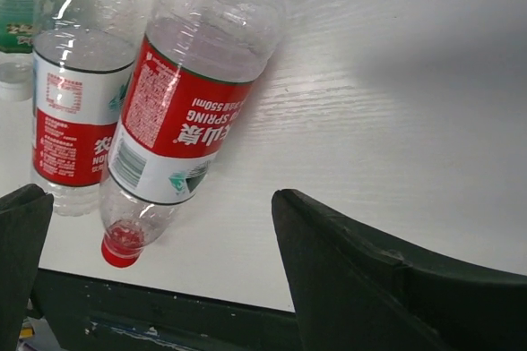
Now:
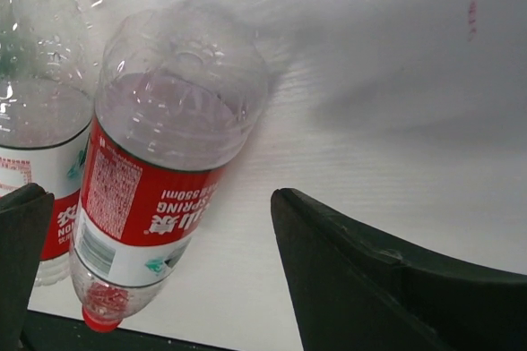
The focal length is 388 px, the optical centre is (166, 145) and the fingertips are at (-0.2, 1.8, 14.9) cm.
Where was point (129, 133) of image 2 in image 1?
[173, 44]
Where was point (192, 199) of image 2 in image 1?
[216, 111]
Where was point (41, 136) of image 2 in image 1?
[95, 62]
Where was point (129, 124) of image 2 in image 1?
[174, 36]
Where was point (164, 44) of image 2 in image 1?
out of view
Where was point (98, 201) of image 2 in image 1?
[137, 112]
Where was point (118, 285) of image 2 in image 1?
[144, 200]
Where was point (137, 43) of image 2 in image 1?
out of view
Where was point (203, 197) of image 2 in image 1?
[226, 113]
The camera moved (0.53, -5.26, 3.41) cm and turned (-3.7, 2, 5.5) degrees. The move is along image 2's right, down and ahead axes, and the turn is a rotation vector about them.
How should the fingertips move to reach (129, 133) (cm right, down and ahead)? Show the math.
Same point in image 1: (173, 44)
Lens distortion: small
Corrected for the turn = (173, 44) rotated by (3.7, -2, -5.5) degrees = (148, 17)
Parallax in y = 17 - 133 = -116 px
Pixels from centre = 17 - 145 = -128 px
Depth = (focal length · move down - pixels from centre · move ahead) / parallax = (388 · (-5.26) - (-128) · 3.41) / (-116) = (-2040.88 - (-436.48)) / (-116) = -1604.4 / (-116) = 13.8 cm
Right of the camera = (x - centre x) · depth / focal length = (129 - 166) · 13.8 / 388 = -1.3 cm
Down from the camera = (y - centre y) · depth / focal length = (133 - 145) · 13.8 / 388 = -0.4 cm
From the fingertips = (right, down, depth) - fingertips = (-1.3, -0.4, 13.8) - (-0.2, 1.8, 14.9) = (-1.1, -2.2, -1.1) cm
Between the fingers? no
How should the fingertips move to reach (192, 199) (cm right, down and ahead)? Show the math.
Same point in image 1: (216, 111)
Lens distortion: small
Corrected for the turn = (216, 111) rotated by (3.7, -2, -5.5) degrees = (198, 82)
Parallax in y = 82 - 199 = -117 px
Pixels from centre = 82 - 145 = -63 px
Depth = (focal length · move down - pixels from centre · move ahead) / parallax = (388 · (-5.26) - (-63) · 3.41) / (-117) = (-2040.88 - (-214.83)) / (-117) = -1826.05 / (-117) = 15.6 cm
Right of the camera = (x - centre x) · depth / focal length = (192 - 166) · 15.6 / 388 = 1.0 cm
Down from the camera = (y - centre y) · depth / focal length = (199 - 145) · 15.6 / 388 = 2.2 cm
From the fingertips = (right, down, depth) - fingertips = (1.0, 2.2, 15.6) - (-0.2, 1.8, 14.9) = (1.2, 0.4, 0.7) cm
Between the fingers? yes
